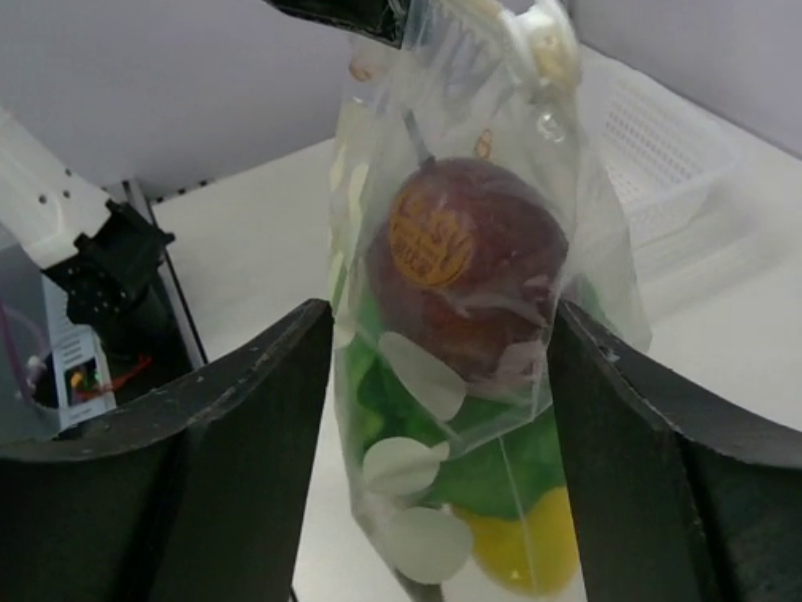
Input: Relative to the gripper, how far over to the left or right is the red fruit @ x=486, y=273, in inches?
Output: 0.5 in right
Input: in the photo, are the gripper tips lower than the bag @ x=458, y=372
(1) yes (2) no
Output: (2) no
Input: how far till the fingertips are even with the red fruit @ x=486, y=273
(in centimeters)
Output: 1.0 cm
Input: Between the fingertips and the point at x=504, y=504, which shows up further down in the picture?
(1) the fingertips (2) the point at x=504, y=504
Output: (2) the point at x=504, y=504
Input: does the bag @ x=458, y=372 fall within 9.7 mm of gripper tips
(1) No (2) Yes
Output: (1) No
